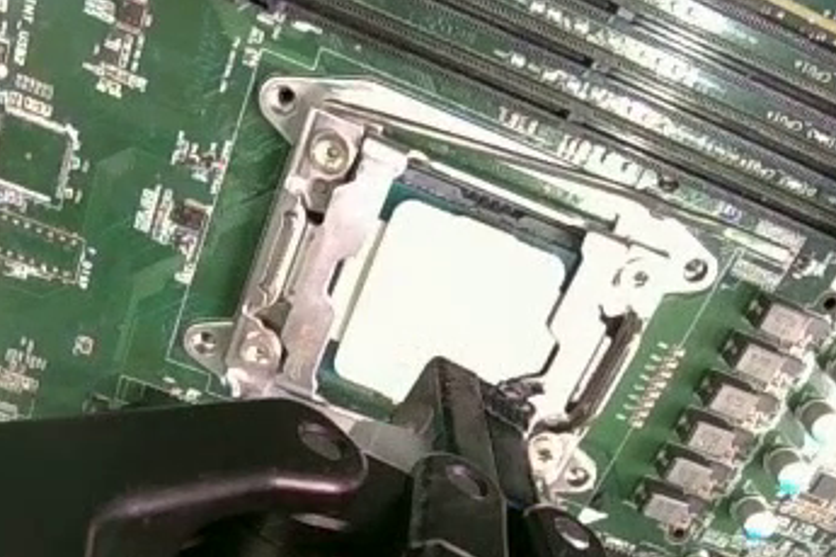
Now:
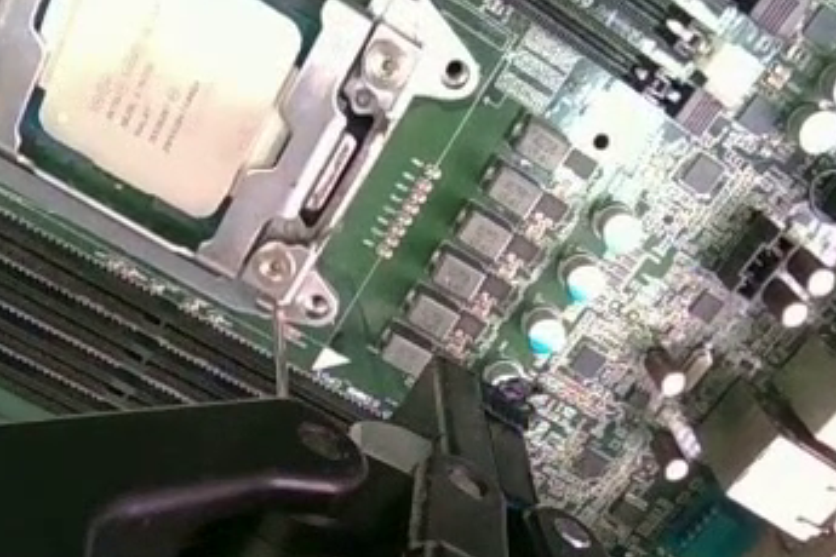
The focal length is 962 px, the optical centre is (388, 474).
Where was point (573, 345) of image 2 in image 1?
[811, 474]
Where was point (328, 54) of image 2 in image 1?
[588, 277]
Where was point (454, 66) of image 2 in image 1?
[694, 263]
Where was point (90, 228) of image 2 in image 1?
hidden
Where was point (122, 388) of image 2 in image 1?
out of view
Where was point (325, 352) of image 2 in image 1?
[585, 511]
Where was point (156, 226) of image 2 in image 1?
hidden
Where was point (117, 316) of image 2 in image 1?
hidden
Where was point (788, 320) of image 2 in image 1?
out of view
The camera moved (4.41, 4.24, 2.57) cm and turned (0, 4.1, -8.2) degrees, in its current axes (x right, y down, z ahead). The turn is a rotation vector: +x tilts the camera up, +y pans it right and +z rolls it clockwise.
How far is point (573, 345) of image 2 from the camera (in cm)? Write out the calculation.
In image 1: (811, 474)
Lens distortion: small
With the camera's turn undone = (811, 474) rotated by (0, -4.1, 8.2) degrees = (727, 528)
Disparity in y = 528 - 345 = 183 px
Pixels from centre = 528 - 474 = 54 px
Depth = (focal length * move down - pixels from centre * move ahead) / disparity = (962 * 4.24 - 54 * 2.57) / 183 = (4078.88 - 138.78) / 183 = 3940.1 / 183 = 21.5 cm
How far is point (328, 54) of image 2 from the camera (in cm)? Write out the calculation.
In image 1: (588, 277)
Lens distortion: small
With the camera's turn undone = (588, 277) rotated by (0, -4.1, 8.2) degrees = (543, 305)
Disparity in y = 305 - 54 = 251 px
Pixels from centre = 305 - 474 = -169 px
Depth = (focal length * move down - pixels from centre * move ahead) / disparity = (962 * 4.24 - (-169) * 2.57) / 251 = (4078.88 - (-434.33)) / 251 = 4513.21 / 251 = 18.0 cm
